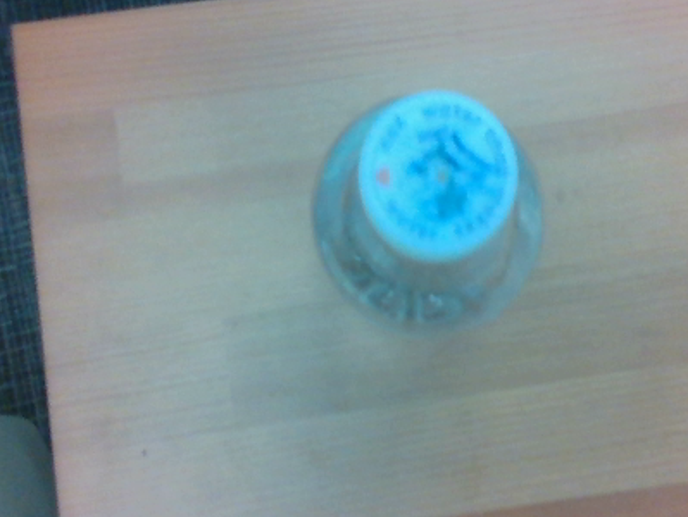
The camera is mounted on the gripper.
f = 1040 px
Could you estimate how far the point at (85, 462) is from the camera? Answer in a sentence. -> From where the picture was taken, the point at (85, 462) is about 41.5 centimetres away.
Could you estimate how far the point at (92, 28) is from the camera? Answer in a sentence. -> From where the picture was taken, the point at (92, 28) is about 43.3 centimetres away.
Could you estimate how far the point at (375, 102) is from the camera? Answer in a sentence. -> From where the picture was taken, the point at (375, 102) is about 42.6 centimetres away.
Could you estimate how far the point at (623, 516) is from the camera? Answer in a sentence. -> From where the picture was taken, the point at (623, 516) is about 40.5 centimetres away.
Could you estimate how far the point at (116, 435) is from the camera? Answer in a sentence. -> From where the picture was taken, the point at (116, 435) is about 41.6 centimetres away.
